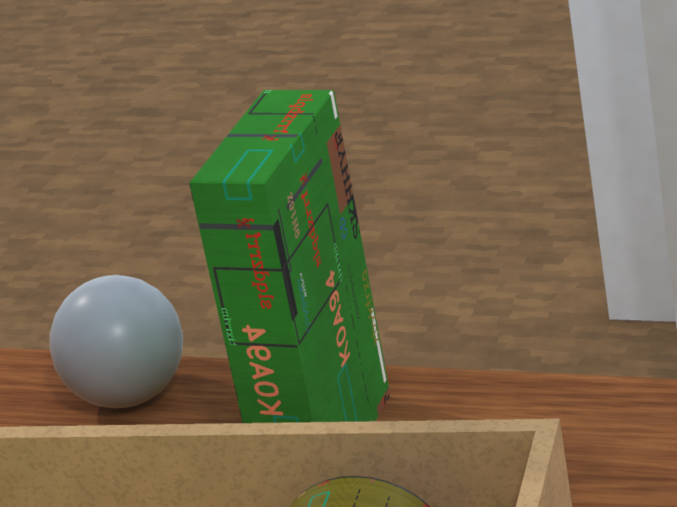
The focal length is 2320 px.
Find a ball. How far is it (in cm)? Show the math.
Position in the image: (116, 341)
Edge pixels: (50, 341), (182, 341)
Span in the image = 182 - 50 = 132 px
Actual span ≈ 6.5 cm
Depth = focal length * actual span / span in the image = 2320 * 6.5 / 132 = 114.2 cm
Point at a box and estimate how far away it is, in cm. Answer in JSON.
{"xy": [290, 264], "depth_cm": 101.7}
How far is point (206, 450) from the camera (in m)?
0.999
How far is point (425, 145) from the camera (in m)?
3.305
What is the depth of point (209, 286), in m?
3.049
